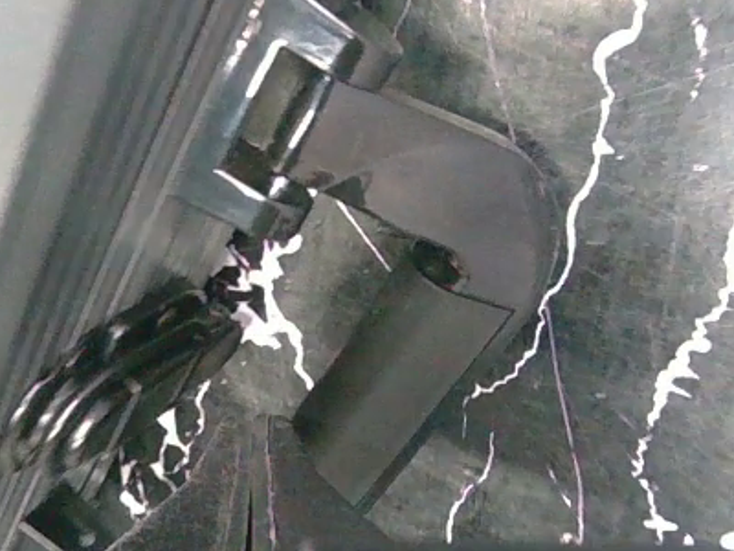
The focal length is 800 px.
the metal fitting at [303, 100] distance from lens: 4.5 inches
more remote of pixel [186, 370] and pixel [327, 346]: Pixel [327, 346]
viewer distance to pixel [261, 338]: 7.2 inches
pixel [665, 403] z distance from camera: 6.2 inches
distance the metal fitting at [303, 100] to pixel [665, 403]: 3.7 inches
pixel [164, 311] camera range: 5.7 inches
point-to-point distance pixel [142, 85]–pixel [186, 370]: 2.7 inches
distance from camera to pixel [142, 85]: 3.8 inches
